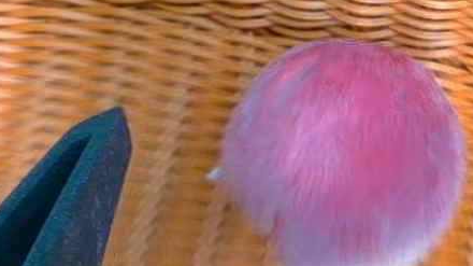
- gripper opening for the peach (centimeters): 7
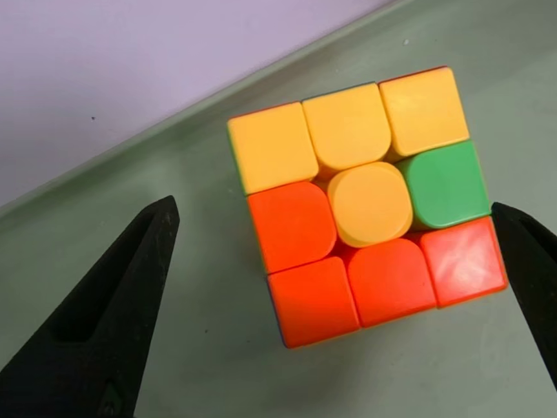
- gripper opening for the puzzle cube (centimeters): 6
